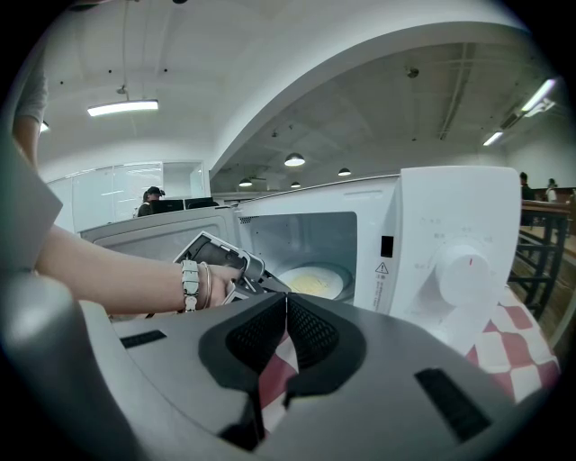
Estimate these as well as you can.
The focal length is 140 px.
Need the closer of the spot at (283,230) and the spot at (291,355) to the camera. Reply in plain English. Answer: The closer one is the spot at (291,355).
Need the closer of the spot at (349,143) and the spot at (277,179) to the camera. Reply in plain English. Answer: The closer one is the spot at (349,143).
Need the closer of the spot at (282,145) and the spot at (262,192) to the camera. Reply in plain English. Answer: The closer one is the spot at (282,145).
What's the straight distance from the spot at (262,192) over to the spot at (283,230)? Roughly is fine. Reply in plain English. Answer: 19 feet or so.
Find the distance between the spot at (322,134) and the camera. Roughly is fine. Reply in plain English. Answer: 11 feet.
